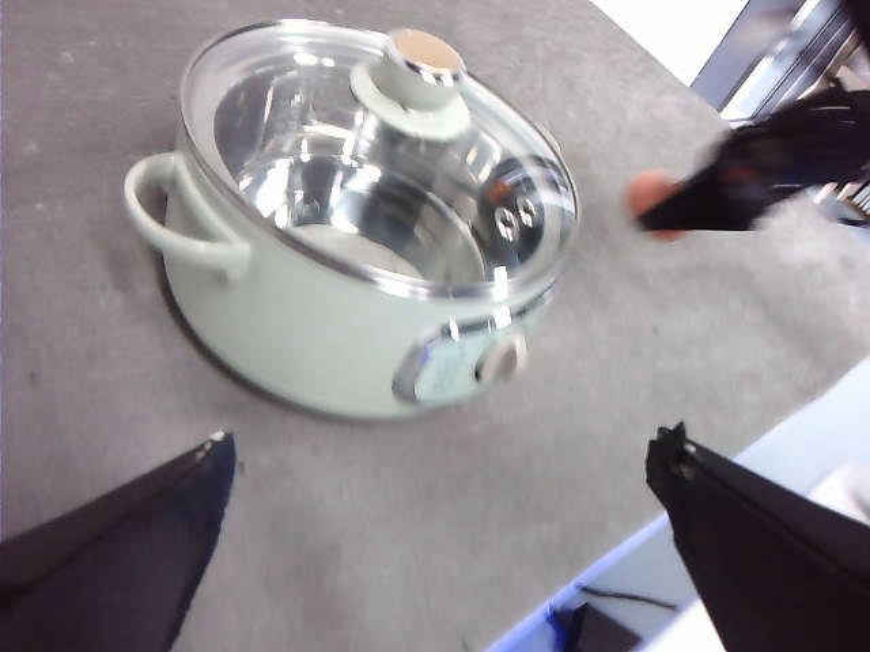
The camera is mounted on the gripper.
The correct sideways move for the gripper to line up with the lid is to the left.
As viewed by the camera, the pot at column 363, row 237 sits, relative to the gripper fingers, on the left.
